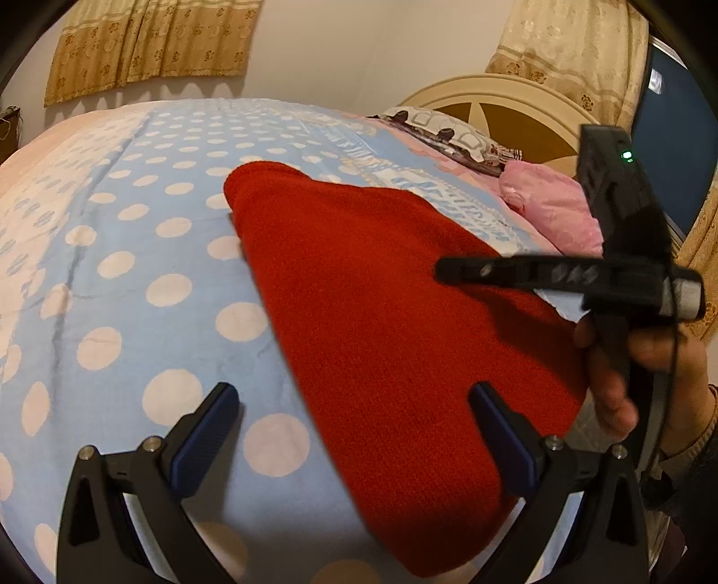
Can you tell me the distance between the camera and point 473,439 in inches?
3.64

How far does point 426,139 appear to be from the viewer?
2.985ft

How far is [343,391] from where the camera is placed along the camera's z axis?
0.363ft

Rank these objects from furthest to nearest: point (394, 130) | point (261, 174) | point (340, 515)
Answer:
point (394, 130), point (261, 174), point (340, 515)

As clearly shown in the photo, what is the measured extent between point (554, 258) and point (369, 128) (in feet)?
2.744

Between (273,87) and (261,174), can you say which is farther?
(273,87)

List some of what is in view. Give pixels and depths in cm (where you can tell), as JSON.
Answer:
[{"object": "blue polka-dot bedspread", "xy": [135, 288], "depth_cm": 13.0}, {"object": "red knit garment", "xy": [382, 324]}, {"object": "cream headboard", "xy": [507, 97], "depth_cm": 81.1}, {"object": "pink pillow", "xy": [557, 211], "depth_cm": 49.2}]

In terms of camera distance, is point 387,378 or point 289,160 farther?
point 289,160

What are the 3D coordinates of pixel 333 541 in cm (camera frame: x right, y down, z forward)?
(-0.7, 9.3, 7.9)

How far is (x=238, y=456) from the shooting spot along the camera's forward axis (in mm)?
94

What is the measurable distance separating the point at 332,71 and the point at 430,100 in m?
0.847

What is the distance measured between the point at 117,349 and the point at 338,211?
176mm

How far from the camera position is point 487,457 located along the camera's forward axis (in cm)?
8.6

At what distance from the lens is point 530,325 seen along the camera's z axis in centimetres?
15.3

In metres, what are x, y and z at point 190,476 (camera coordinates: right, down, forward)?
(-0.050, 0.053, 0.063)

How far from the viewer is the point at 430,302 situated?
5.95 inches

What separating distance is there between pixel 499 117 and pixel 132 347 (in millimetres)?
1406

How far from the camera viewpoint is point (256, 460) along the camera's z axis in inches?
3.75
